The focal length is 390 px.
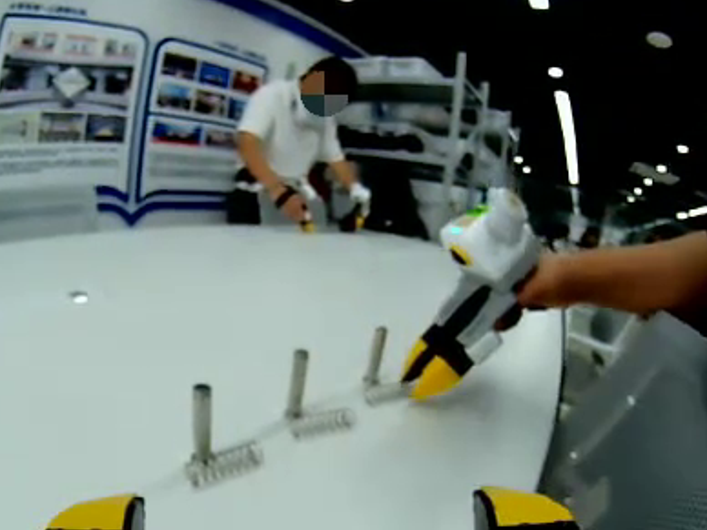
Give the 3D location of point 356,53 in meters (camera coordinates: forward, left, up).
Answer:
(3.669, -0.097, 2.245)

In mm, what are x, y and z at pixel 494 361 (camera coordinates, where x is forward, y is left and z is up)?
(497, -197, -126)

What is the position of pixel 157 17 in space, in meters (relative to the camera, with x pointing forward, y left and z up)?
(1.869, 1.147, 1.647)

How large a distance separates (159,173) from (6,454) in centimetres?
242.9

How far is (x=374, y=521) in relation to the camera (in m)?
0.19

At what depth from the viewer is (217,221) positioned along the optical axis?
2.73m

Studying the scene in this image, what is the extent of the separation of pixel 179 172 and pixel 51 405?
2.44 m

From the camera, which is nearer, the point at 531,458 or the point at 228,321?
the point at 531,458

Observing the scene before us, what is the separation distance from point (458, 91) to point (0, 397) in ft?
6.93

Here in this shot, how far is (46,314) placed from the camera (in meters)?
0.38

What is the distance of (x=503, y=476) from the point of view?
254 mm

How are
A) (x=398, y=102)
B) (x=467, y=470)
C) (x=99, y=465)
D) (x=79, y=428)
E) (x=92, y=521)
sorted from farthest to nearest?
(x=398, y=102)
(x=467, y=470)
(x=79, y=428)
(x=99, y=465)
(x=92, y=521)

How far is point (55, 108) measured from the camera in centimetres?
152.4

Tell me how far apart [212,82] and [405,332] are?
2.53 metres

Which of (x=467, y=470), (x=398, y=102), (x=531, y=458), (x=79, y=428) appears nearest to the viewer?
(x=79, y=428)

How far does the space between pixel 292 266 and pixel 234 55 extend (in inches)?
92.86

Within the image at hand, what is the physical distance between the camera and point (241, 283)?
25.70 inches

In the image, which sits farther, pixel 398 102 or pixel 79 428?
pixel 398 102

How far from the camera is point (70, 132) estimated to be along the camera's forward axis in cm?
164.3

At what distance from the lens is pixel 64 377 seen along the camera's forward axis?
10.21 inches

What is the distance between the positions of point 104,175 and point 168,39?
39.24 inches

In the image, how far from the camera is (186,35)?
2.10 m

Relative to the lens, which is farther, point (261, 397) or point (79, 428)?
point (261, 397)
